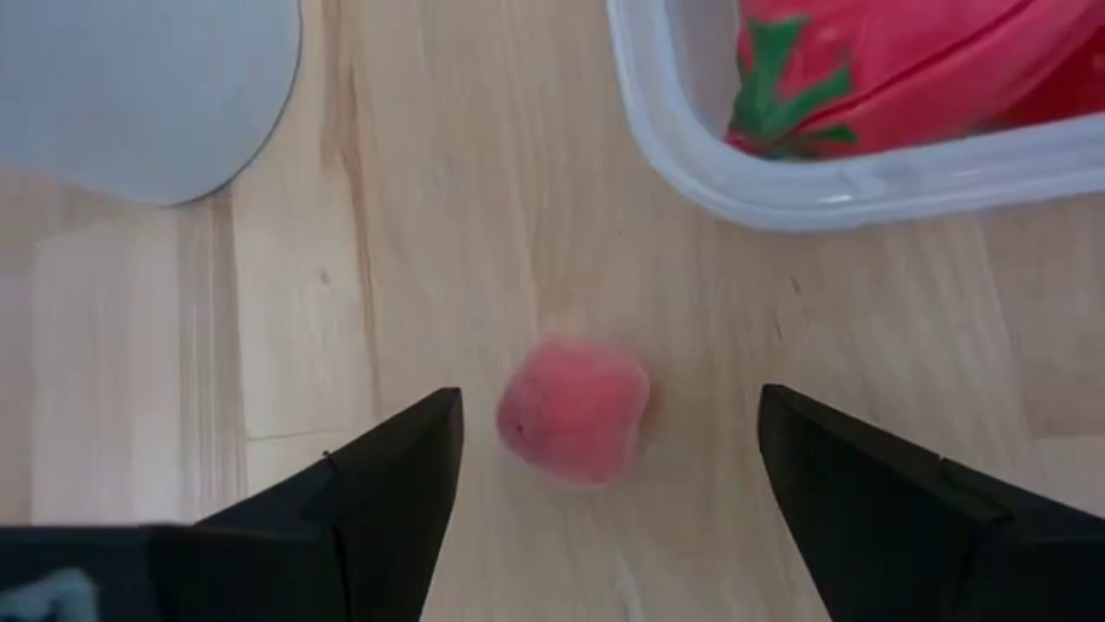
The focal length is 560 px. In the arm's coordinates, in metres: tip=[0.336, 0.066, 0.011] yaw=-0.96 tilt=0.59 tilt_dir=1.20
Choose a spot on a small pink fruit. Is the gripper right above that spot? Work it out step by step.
Small pink fruit: pixel (574, 410)
Going straight down, the gripper lands at: (606, 409)
Gap right in the picture: about -0.005 m
Gap up in the picture: about 0.000 m
Picture right, in the arm's axes = (cos(yaw), sin(yaw)) = (cos(-0.96), sin(-0.96)) = (0.574, -0.819)
Picture up, in the arm's axes = (-sin(yaw), cos(yaw)) = (0.819, 0.574)
Move = gap right * picture right + gap up * picture up = -0.005 * (0.574, -0.819) + 0.000 * (0.819, 0.574) = (-0.003, 0.004) m
New position = tip + move = (0.336, 0.066) + (-0.003, 0.004) = (0.333, 0.070) m
Length of the move = sqrt((-0.003)^2 + 0.004^2) = 0.005 m
Lined up (within 0.02 m)? 0.005 < 0.02, so yes
